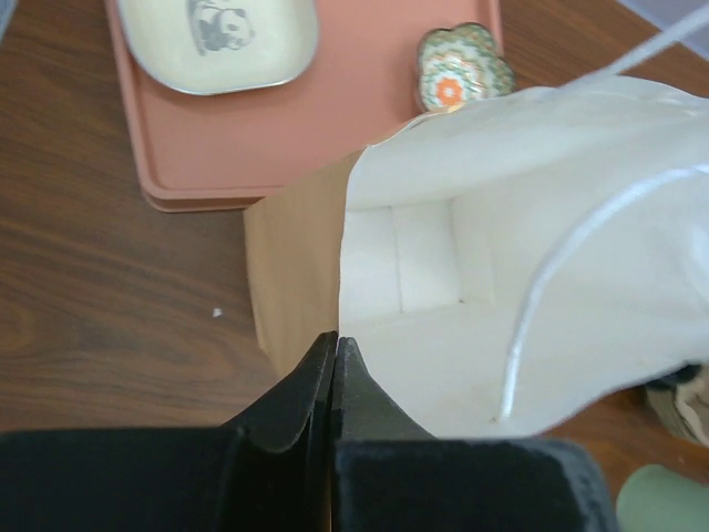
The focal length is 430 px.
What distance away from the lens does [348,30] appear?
0.398 meters

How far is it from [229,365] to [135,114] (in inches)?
8.67

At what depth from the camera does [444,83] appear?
401mm

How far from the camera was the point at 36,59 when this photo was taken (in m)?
0.341

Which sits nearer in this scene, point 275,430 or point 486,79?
point 275,430

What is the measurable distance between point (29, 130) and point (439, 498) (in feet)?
1.415

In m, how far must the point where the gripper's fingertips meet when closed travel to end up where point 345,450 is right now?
0.116

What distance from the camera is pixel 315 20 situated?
0.352 metres

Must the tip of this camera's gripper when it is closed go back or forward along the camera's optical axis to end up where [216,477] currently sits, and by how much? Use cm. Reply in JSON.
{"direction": "back", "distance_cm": 11.6}

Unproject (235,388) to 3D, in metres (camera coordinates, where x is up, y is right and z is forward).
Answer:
(-0.107, -0.114, 0.389)

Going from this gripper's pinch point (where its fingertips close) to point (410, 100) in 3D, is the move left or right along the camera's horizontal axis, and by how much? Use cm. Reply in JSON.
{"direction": "right", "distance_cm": 5.5}

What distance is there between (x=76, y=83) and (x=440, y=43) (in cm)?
31.3

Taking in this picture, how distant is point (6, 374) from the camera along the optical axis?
339mm

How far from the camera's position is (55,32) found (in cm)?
34.5

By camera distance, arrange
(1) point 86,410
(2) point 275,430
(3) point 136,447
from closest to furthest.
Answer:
(3) point 136,447 → (2) point 275,430 → (1) point 86,410

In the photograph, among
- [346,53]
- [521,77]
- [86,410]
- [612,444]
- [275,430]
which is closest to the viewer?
[275,430]

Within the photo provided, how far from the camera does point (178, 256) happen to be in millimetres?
374

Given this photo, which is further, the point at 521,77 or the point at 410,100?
the point at 521,77

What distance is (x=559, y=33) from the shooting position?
1.594ft

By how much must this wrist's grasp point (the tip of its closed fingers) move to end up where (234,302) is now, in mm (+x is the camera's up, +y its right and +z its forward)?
(-5, -106, 240)

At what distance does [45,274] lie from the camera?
34.6 centimetres

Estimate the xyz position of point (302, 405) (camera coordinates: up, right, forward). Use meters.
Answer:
(-0.027, -0.012, 0.085)

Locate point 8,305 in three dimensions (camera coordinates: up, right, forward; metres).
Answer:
(-0.028, -0.281, 0.339)

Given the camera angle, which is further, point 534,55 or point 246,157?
point 534,55

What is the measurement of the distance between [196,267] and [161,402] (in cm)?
12.1

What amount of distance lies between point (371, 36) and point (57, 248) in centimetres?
33.3

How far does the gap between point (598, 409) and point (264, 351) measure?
0.397 meters
